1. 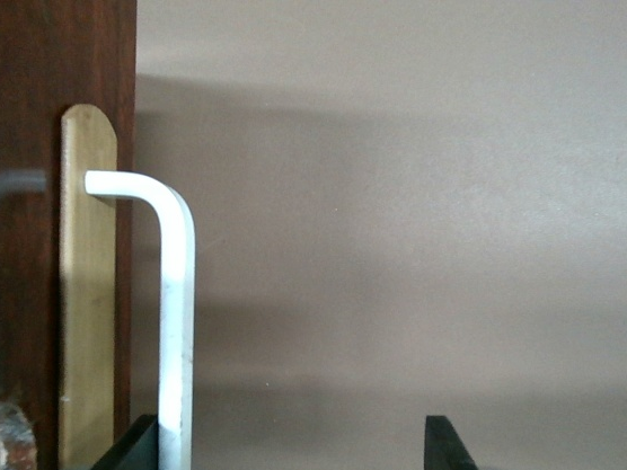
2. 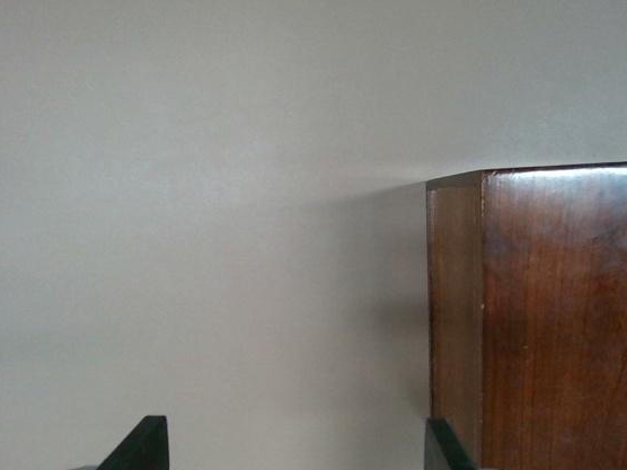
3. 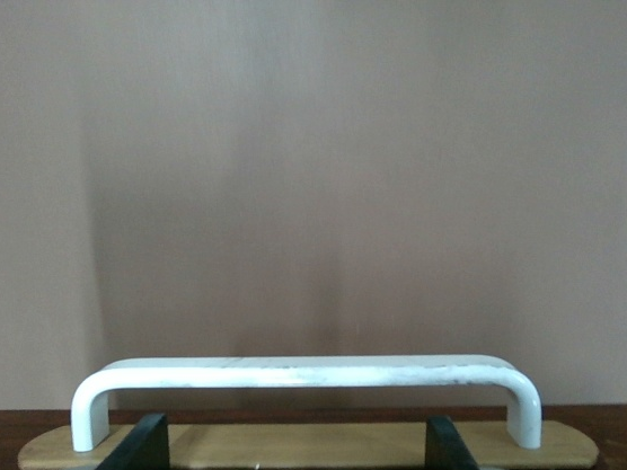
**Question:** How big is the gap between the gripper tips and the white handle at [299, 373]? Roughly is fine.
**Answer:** Approx. 25mm

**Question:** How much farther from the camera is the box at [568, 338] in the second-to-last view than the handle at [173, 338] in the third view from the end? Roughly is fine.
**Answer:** 238mm

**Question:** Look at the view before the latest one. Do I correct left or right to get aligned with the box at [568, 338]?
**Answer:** Right

